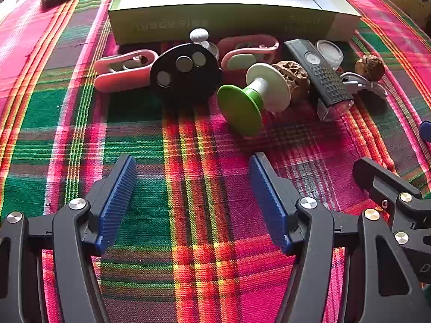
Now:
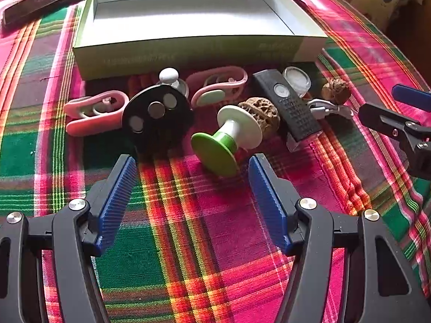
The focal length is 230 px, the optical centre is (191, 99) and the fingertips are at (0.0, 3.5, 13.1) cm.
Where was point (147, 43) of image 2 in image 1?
[180, 8]
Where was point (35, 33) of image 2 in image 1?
[74, 8]
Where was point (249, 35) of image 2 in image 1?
[280, 6]
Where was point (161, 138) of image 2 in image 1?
[188, 96]
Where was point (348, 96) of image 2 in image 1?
[382, 74]
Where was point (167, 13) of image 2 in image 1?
out of view
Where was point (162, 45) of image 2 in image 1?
[195, 11]
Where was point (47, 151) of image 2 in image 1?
[74, 105]
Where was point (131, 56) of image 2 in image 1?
[165, 21]
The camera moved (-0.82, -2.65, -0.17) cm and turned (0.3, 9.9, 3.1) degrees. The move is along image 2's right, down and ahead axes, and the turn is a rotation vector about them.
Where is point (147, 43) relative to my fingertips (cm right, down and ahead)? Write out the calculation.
In image 1: (180, 8)
Lens distortion: too large to triangulate
Estimated depth: about 16.6 cm
Right of the camera: about -3.3 cm
Down from the camera: about -4.2 cm
From the fingertips = (right, down, depth) - fingertips = (-3.3, -4.2, 16.6) - (0.0, 3.5, 13.1) = (-3.3, -7.7, 3.5) cm
Between the fingers? no
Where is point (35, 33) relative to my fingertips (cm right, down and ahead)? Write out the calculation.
In image 1: (74, 8)
Lens distortion: too large to triangulate
Estimated depth: about 22.2 cm
Right of the camera: about -18.8 cm
Down from the camera: about -7.9 cm
From the fingertips = (right, down, depth) - fingertips = (-18.8, -7.9, 22.2) - (0.0, 3.5, 13.1) = (-18.8, -11.4, 9.1) cm
Between the fingers? no
